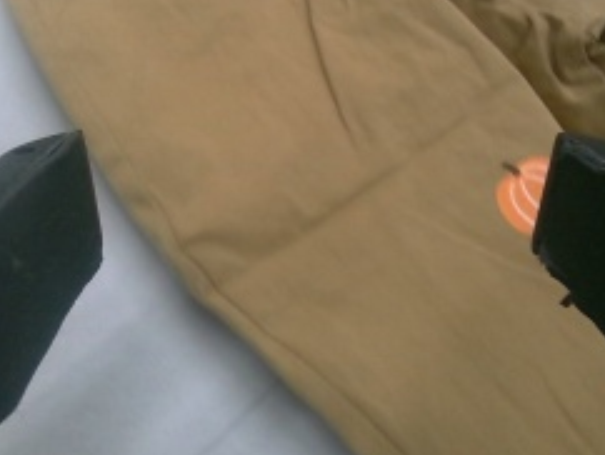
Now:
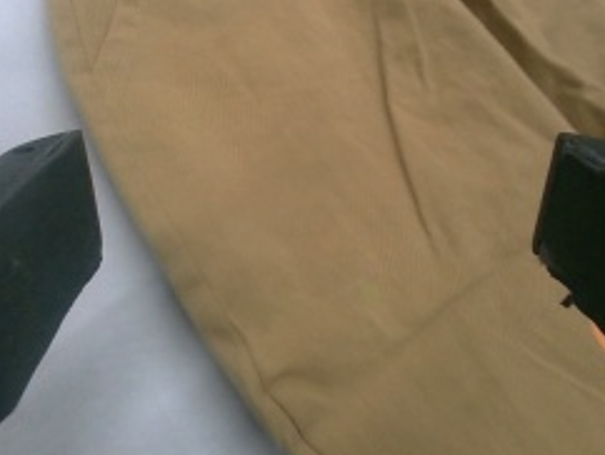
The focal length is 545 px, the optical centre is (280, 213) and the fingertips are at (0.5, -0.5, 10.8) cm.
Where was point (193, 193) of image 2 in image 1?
[122, 92]
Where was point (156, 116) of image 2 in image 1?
[90, 31]
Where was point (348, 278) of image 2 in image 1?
[269, 165]
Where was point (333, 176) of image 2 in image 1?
[258, 82]
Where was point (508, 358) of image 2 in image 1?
[420, 232]
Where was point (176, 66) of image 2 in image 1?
out of view
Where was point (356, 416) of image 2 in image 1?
[269, 274]
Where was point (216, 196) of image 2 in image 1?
[143, 94]
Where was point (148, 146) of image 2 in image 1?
[82, 54]
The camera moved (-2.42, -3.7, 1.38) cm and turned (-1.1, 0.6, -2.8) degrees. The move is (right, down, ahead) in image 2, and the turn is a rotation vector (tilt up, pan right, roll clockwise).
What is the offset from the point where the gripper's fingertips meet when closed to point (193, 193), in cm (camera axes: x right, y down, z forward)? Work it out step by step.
Same point in image 1: (122, 92)
Lens distortion: small
Without the rotation = (122, 92) rotated by (1.1, -0.6, 2.8) degrees = (121, 73)
Shift in y = 73 - 193 = -120 px
Pixels from centre = 73 - 213 = -140 px
Depth = (focal length · move down - pixels from centre · move ahead) / shift = (545 · (-3.7) - (-140) · 1.38) / (-120) = (-2016.5 - (-193.2)) / (-120) = -1823.3 / (-120) = 15.2 cm
Right of the camera = (x - centre x) · depth / focal length = (193 - 280) · 15.2 / 545 = -2.4 cm
Down from the camera = (y - centre y) · depth / focal length = (193 - 213) · 15.2 / 545 = -0.6 cm
From the fingertips = (right, down, depth) - fingertips = (-2.4, -0.6, 15.2) - (0.5, -0.5, 10.8) = (-2.9, -0.1, 4.4) cm
Would closing now pinch that exact spot? no
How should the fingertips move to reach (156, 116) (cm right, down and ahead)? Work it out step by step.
Same point in image 1: (90, 31)
Lens distortion: small
Without the rotation = (90, 31) rotated by (1.1, -0.6, 2.8) degrees = (92, 9)
Shift in y = 9 - 116 = -107 px
Pixels from centre = 9 - 213 = -204 px
Depth = (focal length · move down - pixels from centre · move ahead) / shift = (545 · (-3.7) - (-204) · 1.38) / (-107) = (-2016.5 - (-281.52)) / (-107) = -1734.98 / (-107) = 16.2 cm
Right of the camera = (x - centre x) · depth / focal length = (156 - 280) · 16.2 / 545 = -3.7 cm
Down from the camera = (y - centre y) · depth / focal length = (116 - 213) · 16.2 / 545 = -2.9 cm
From the fingertips = (right, down, depth) - fingertips = (-3.7, -2.9, 16.2) - (0.5, -0.5, 10.8) = (-4.2, -2.4, 5.4) cm
Would closing now pinch that exact spot? no
